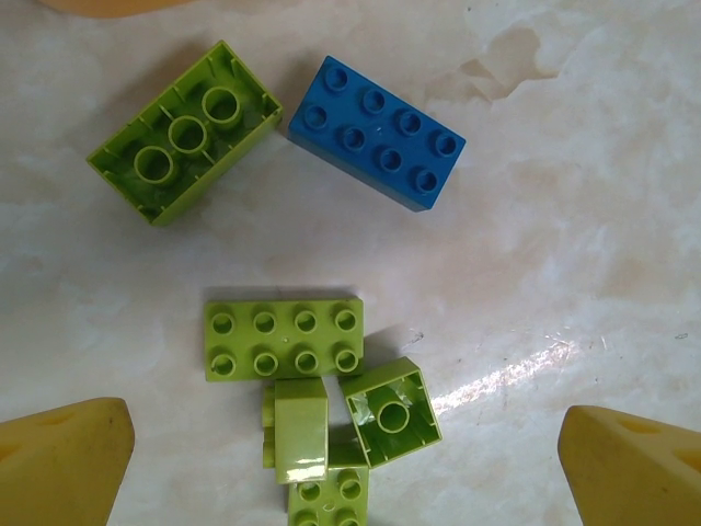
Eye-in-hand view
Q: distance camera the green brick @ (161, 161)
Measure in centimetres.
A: That's 15.7 cm.
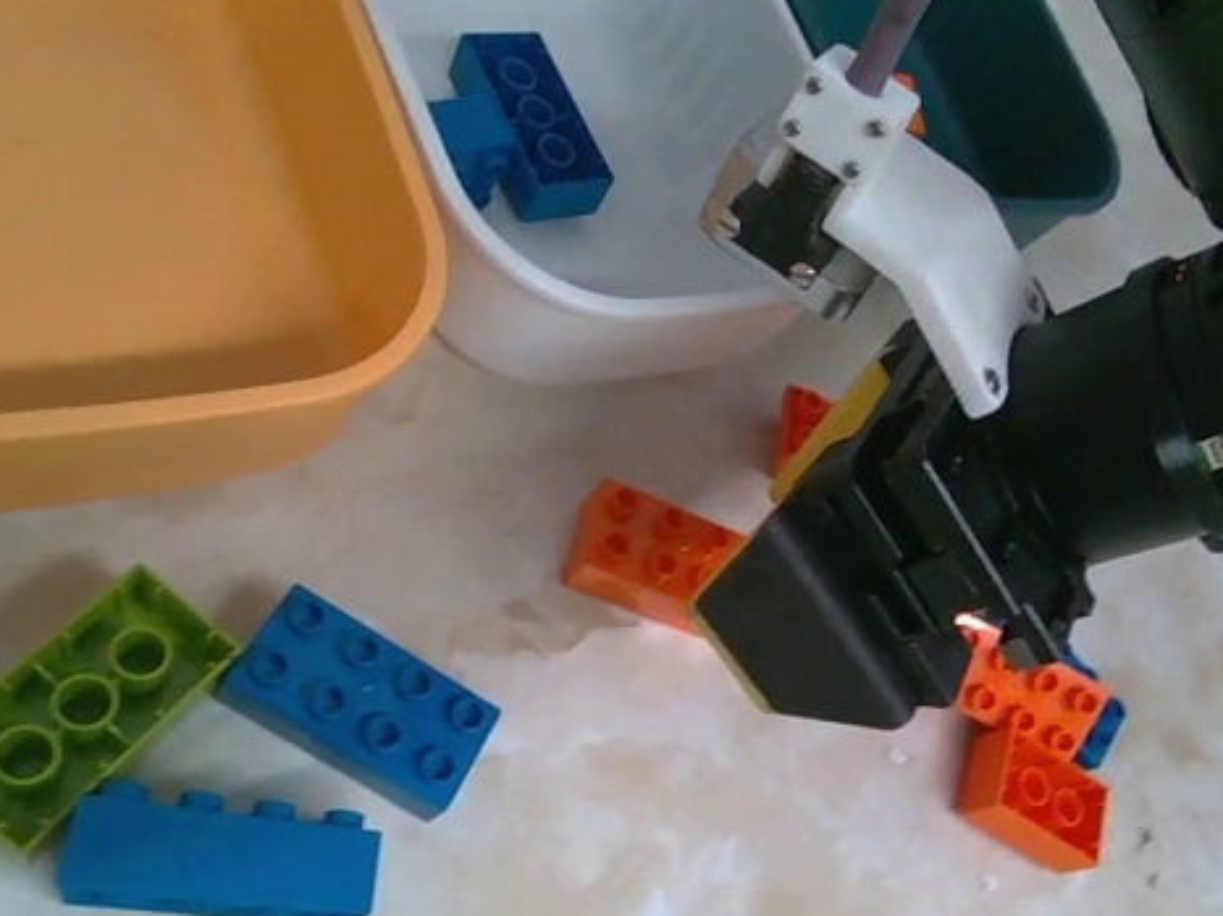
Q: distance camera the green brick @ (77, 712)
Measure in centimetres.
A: That's 23.6 cm.
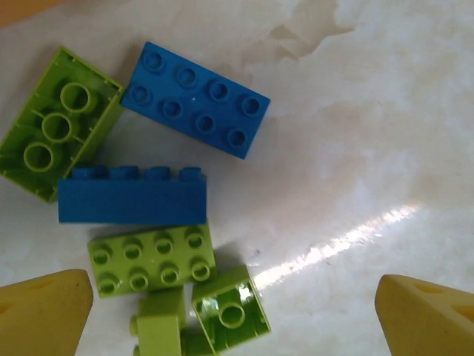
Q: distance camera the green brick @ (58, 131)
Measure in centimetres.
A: That's 13.7 cm.
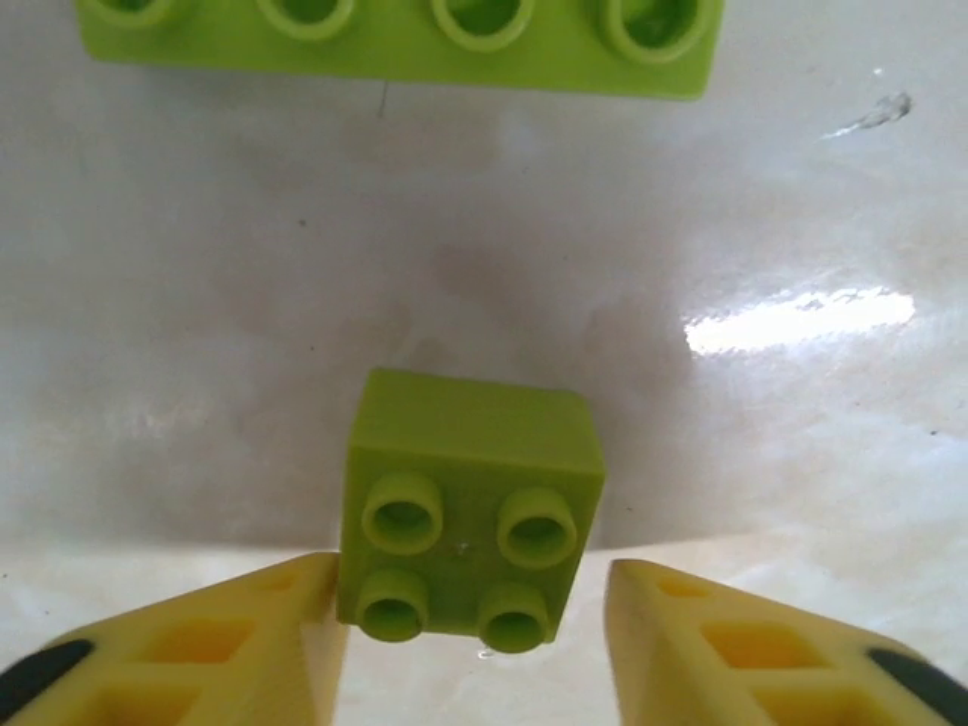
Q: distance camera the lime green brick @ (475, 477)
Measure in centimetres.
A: That's 7.2 cm.
